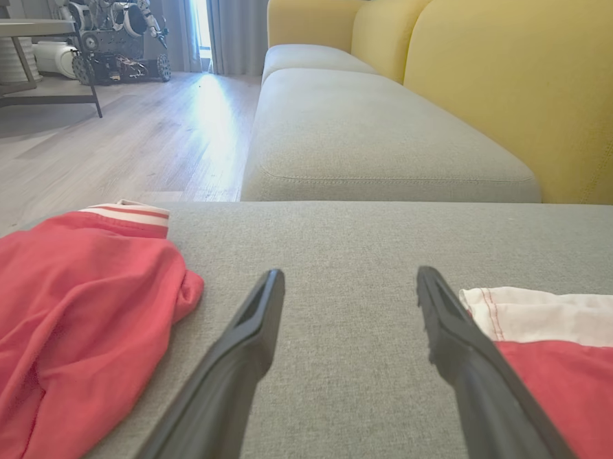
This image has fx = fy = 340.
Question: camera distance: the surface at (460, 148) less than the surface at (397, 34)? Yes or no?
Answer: Yes.

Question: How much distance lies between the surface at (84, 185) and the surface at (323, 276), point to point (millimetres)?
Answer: 1290 mm.

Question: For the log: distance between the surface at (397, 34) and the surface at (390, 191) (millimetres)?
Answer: 1307 mm.

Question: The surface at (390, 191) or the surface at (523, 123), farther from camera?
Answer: The surface at (523, 123).

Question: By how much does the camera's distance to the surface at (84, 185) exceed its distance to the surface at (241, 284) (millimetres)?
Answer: 1011 mm.

